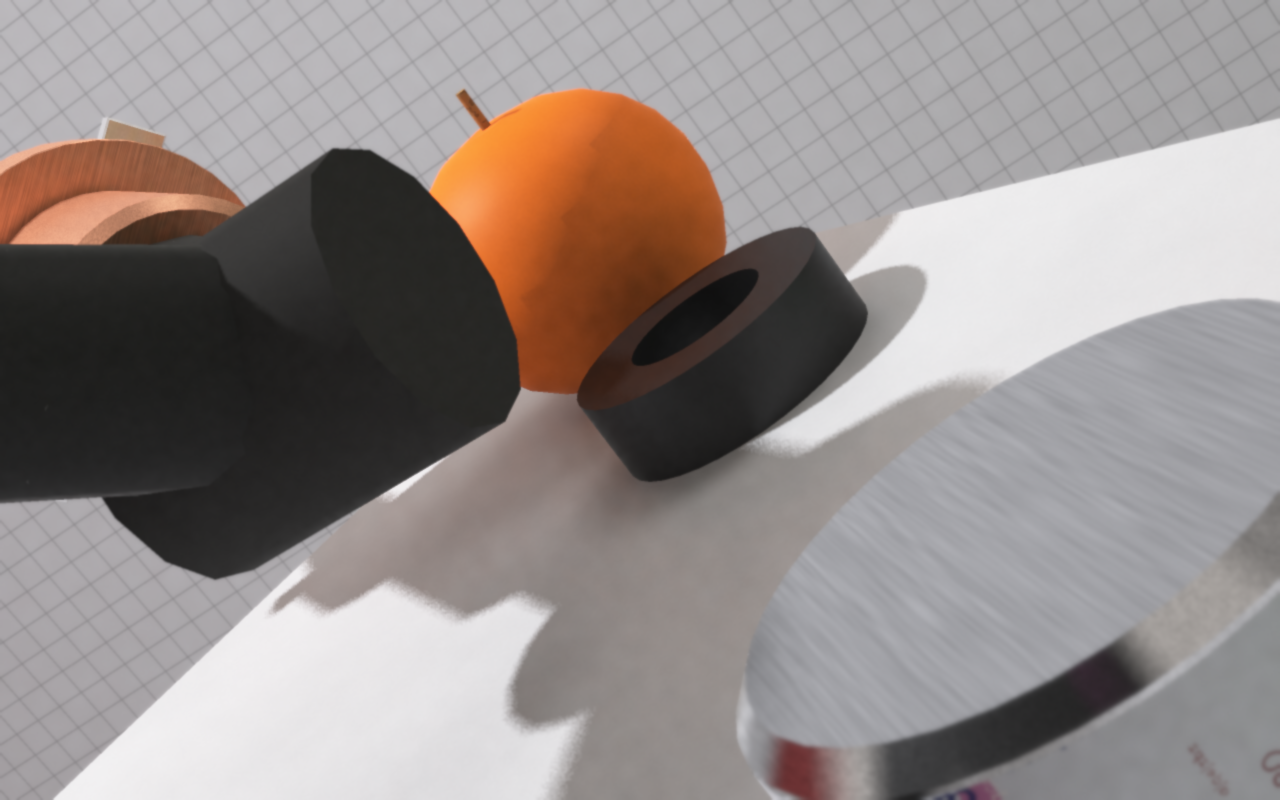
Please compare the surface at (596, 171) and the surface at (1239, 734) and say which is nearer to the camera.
Looks like the surface at (1239, 734).
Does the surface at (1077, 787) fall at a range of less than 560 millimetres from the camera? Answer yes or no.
yes
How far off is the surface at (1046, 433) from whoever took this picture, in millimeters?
274 millimetres.
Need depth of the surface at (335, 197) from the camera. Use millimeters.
Roughly 387 millimetres.
